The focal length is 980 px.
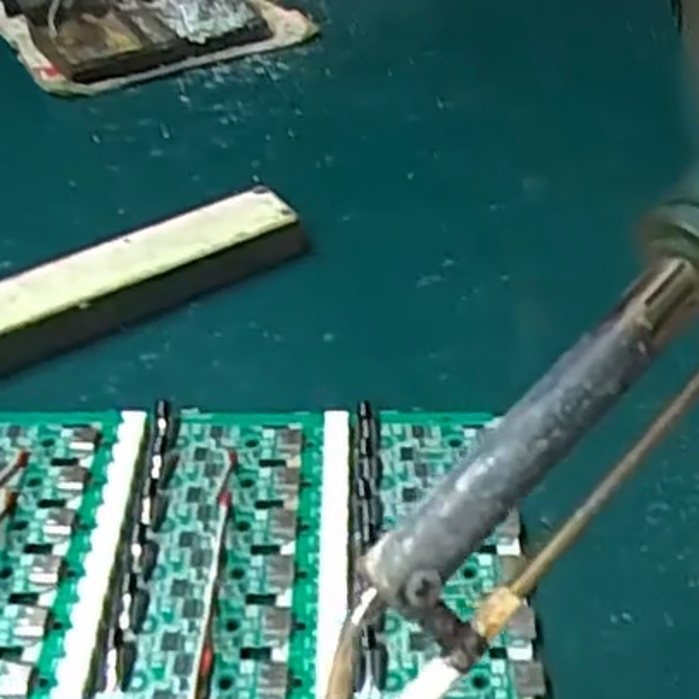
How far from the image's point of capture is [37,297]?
1.099 ft

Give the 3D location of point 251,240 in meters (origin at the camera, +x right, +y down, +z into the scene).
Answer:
(-0.037, -0.041, 0.368)

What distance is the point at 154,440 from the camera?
300mm

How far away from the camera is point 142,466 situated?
0.295 meters

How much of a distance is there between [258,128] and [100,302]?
0.516ft

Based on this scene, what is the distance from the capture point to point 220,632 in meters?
0.256

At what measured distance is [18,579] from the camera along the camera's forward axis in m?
0.268

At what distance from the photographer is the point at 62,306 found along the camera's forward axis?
1.094 ft

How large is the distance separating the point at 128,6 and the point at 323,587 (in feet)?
1.244

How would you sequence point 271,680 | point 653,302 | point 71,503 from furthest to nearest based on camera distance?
point 71,503
point 271,680
point 653,302

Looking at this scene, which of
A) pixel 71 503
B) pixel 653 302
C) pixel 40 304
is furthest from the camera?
pixel 40 304

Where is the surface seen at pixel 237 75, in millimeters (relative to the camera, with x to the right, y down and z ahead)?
(-57, -139, 492)

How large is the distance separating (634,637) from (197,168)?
0.274 metres

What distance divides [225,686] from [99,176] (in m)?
0.256

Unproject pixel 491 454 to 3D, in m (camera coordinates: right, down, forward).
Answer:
(0.025, 0.019, 0.172)

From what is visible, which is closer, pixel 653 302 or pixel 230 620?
pixel 653 302

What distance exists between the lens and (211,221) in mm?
369

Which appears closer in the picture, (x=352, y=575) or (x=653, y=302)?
(x=653, y=302)

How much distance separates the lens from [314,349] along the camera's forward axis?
34.6 centimetres

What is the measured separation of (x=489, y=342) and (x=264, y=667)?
14.4 cm

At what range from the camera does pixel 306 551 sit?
0.275 meters

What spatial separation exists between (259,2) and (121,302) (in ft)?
0.911
